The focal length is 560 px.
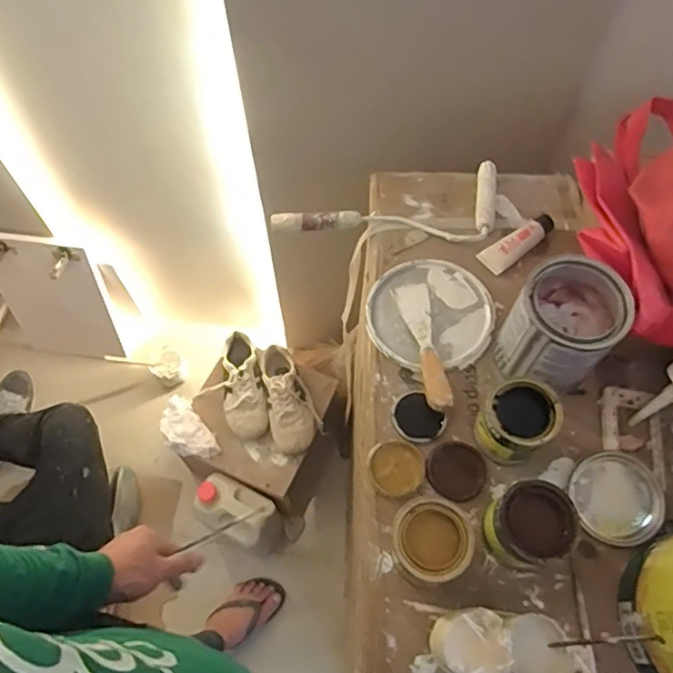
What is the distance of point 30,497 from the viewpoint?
1160mm

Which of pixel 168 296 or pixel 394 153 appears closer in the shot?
pixel 394 153

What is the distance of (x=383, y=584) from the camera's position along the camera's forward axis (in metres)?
0.565

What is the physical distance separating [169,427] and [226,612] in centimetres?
44.3

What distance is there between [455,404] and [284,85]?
0.593 m

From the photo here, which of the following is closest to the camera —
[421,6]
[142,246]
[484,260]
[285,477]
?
[484,260]

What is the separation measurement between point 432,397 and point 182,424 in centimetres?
83.3

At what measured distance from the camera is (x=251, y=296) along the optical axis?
1.609 metres

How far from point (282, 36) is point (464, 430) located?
0.639 metres

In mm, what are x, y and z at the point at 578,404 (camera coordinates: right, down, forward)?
(275, 77, 641)

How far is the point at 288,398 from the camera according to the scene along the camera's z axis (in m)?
1.268

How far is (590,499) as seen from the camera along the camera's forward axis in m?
0.586

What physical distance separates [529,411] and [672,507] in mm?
188

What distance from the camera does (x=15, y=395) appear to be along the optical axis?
1.499 metres

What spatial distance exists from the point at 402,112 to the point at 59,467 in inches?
37.49

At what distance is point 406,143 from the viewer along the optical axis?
0.941m

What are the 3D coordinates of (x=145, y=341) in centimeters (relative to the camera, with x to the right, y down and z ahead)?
(-54.4, 1.4, 160.4)

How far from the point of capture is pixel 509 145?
2.923 feet

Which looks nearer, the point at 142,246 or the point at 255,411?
the point at 255,411

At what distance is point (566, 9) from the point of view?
2.543ft

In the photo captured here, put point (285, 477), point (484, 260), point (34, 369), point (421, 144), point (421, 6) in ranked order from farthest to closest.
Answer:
point (34, 369) → point (285, 477) → point (421, 144) → point (421, 6) → point (484, 260)

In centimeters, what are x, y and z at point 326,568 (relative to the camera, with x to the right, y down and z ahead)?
(-2.7, 60.3, 146.6)

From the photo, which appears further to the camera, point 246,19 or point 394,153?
point 394,153
